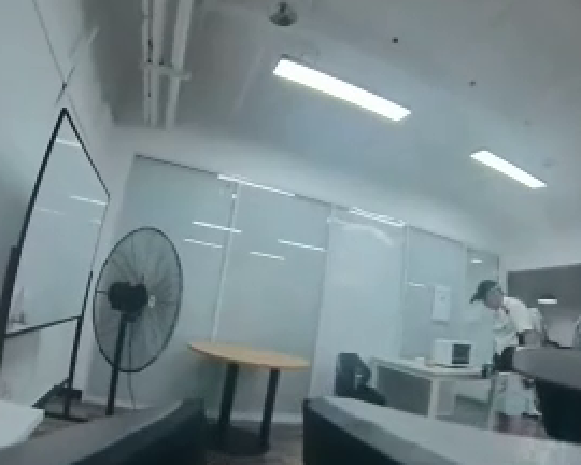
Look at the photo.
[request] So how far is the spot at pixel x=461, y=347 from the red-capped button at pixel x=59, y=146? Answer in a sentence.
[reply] This photo doesn't show any red-capped button.
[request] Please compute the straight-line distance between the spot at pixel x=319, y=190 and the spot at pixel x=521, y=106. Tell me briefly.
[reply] 2.9 m or so.
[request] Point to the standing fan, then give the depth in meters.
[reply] x=138, y=293, 1.7 m
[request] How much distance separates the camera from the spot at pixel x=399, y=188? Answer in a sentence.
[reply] Its depth is about 4.6 m.
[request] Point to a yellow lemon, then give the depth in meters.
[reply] This photo doesn't show any yellow lemon.
